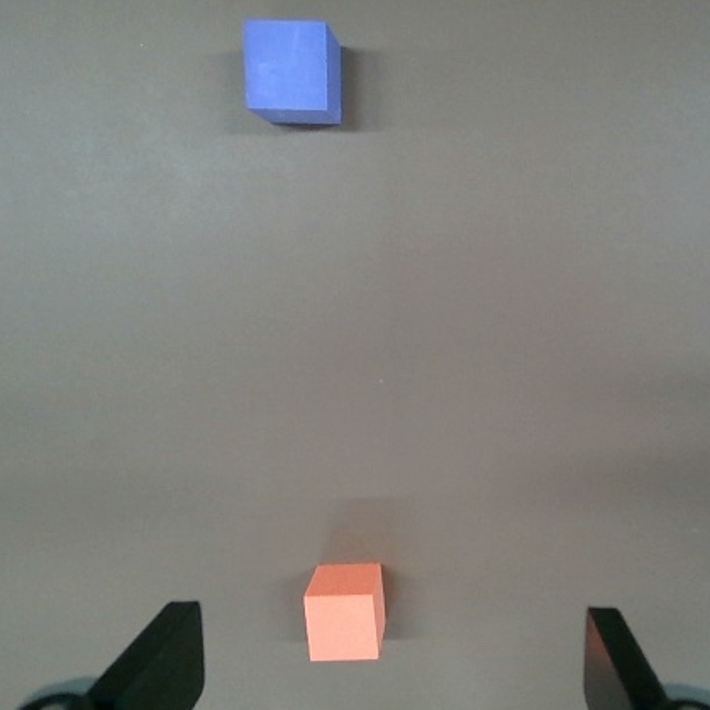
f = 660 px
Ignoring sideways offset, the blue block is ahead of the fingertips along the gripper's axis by 0.336 m.
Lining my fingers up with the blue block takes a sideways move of 0.095 m left.
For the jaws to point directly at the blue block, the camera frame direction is up.
